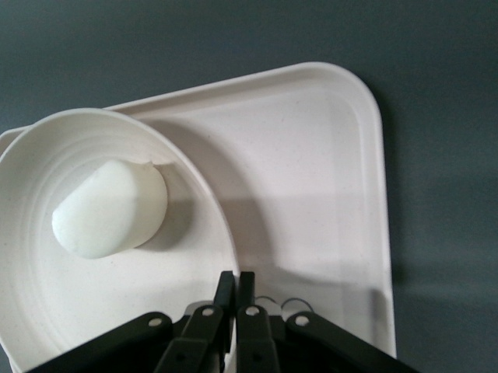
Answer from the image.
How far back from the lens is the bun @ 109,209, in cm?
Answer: Close to 15.1 cm.
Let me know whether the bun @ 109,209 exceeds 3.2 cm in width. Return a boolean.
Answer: true
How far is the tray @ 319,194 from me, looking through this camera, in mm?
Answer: The camera is 153 mm from the tray @ 319,194.
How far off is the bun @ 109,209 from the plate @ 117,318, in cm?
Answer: That's roughly 9.5 cm.
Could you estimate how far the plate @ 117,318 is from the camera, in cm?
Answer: Looks like 20.2 cm.
